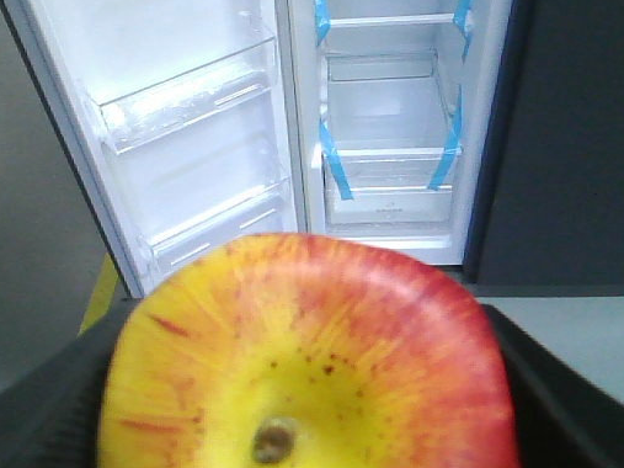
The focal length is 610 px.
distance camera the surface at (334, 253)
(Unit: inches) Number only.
4.0
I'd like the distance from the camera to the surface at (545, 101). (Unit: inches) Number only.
41.1
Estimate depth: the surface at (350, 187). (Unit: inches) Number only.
54.2
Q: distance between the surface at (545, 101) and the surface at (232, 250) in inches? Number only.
41.5
